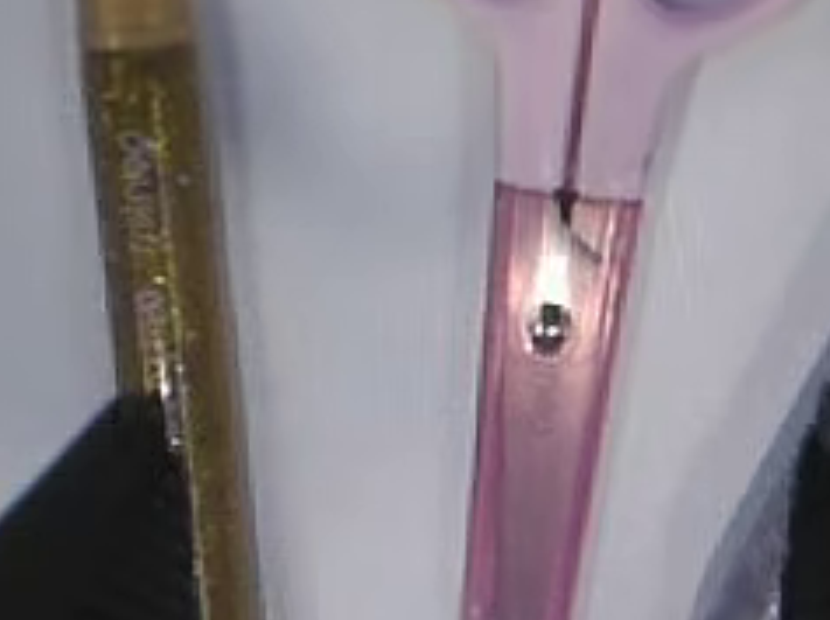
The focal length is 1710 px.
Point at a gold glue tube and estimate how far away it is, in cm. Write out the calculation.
Position in the image: (155, 215)
Edge pixels: (106, 269), (218, 256)
Apparent size = sqrt((218 - 106)**2 + (269 - 256)**2) = 113 px
Physical size ~ 1.4 cm
Distance from the camera = focal length * physical size / apparent size = 1710 * 1.4 / 113 = 21.2 cm
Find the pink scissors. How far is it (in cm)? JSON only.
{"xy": [600, 40], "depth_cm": 21.1}
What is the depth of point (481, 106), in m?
0.22
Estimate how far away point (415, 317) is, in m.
0.22
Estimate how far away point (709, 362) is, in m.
0.22
